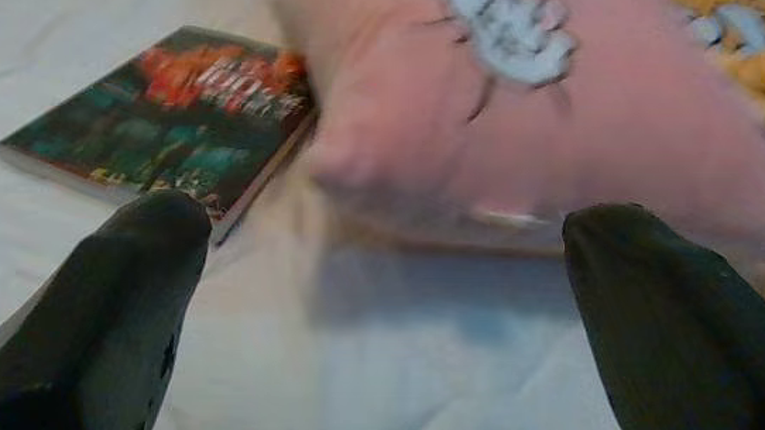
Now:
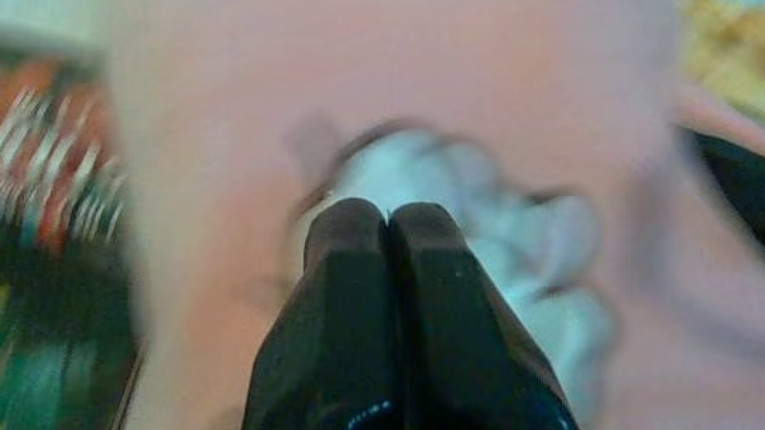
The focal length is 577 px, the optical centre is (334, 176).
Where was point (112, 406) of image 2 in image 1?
[253, 174]
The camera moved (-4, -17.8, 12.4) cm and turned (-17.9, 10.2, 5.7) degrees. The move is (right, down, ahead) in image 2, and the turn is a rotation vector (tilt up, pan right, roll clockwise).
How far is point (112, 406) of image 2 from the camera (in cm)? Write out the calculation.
In image 1: (253, 174)
Lens distortion: small
Corrected for the turn = (253, 174) rotated by (17.9, -10.2, -5.7) degrees = (127, -2)
Disparity in y = -2 − 406 = -408 px
Pixels from centre = -2 − 176 = -178 px
Depth = (focal length × move down − pixels from centre × move ahead) / disparity = (577 × (-17.8) − (-178) × 12.4) / (-408) = (-10270.6 − (-2207.2)) / (-408) = -8063.4 / (-408) = 19.8 cm
